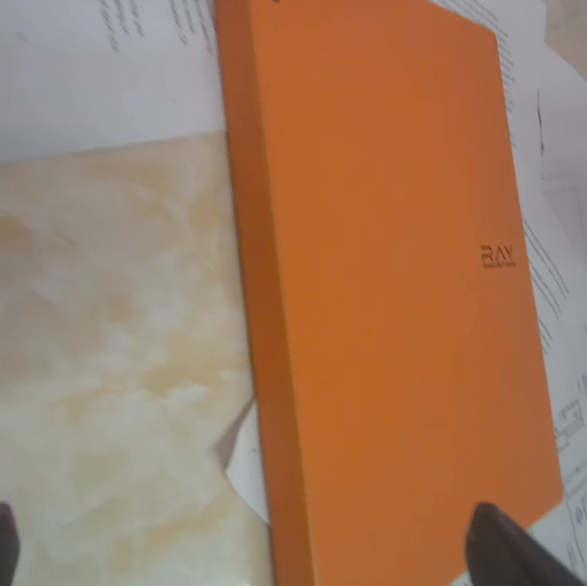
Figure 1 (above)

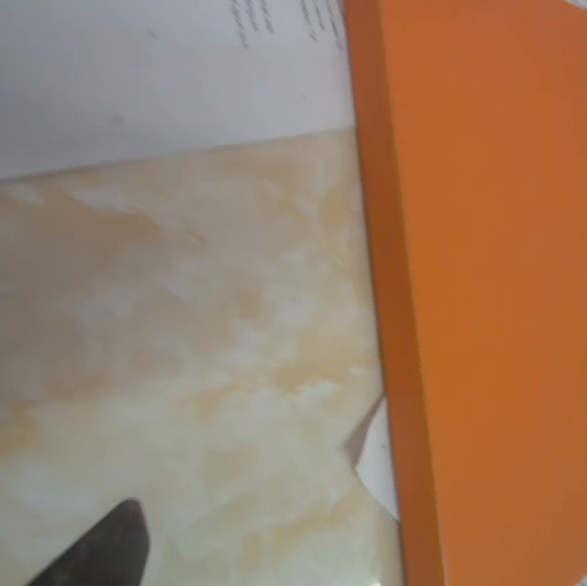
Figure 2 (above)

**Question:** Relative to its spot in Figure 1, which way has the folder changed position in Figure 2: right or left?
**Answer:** right

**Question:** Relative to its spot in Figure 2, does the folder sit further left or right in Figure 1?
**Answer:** left

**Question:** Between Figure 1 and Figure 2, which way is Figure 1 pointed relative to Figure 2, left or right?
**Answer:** right

